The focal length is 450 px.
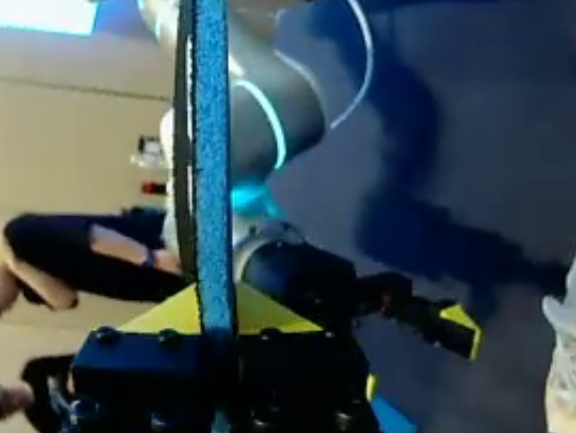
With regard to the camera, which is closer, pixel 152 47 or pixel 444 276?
pixel 444 276

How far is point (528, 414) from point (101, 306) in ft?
8.502

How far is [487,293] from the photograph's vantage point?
0.502 m

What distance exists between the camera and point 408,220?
0.633 metres

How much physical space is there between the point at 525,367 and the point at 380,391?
10.56 inches

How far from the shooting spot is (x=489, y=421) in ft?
1.557

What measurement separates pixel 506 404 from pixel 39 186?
227.4 cm

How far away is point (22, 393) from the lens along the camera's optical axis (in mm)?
1868

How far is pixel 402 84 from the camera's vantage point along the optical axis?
64.1 centimetres

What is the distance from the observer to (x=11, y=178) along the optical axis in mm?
2020

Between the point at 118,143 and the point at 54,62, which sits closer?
the point at 54,62

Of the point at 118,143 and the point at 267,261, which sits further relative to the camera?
the point at 118,143

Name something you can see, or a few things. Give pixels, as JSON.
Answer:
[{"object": "insole", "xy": [210, 79]}]

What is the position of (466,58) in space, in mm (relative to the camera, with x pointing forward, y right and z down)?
(525, 235, -189)

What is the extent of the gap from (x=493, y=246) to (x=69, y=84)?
2.019 m

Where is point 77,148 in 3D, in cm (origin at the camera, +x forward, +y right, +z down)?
(207.5, -105.1, -31.4)

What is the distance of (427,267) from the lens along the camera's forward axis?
59.4 cm

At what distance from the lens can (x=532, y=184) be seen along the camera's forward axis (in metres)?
0.447
